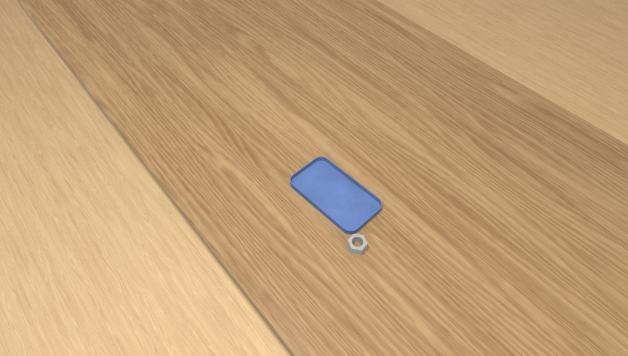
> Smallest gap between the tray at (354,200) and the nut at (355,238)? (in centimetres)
0.8
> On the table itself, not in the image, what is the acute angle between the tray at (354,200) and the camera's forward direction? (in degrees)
45
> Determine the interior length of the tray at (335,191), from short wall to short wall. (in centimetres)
17.5
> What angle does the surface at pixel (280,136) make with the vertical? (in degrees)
90
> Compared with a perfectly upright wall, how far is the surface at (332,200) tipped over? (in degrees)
90
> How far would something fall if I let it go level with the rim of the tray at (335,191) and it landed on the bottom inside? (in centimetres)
1.1
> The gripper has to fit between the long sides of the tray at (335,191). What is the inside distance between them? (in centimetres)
9.7
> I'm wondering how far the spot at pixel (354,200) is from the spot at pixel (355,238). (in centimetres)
9.3
